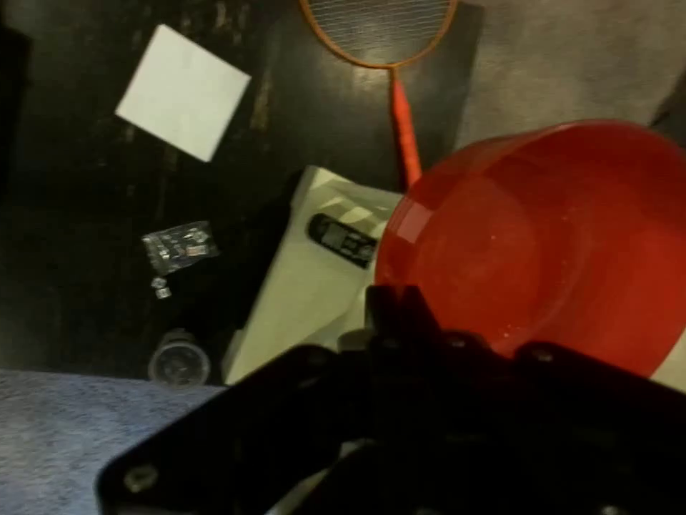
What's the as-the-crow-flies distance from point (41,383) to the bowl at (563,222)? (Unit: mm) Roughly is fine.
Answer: Looks like 1433 mm.
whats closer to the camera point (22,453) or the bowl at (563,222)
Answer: Looks like the bowl at (563,222).
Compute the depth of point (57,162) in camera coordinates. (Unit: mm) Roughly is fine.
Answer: The depth is 850 mm.
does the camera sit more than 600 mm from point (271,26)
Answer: Yep.
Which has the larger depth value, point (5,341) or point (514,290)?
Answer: The farther one is point (5,341).
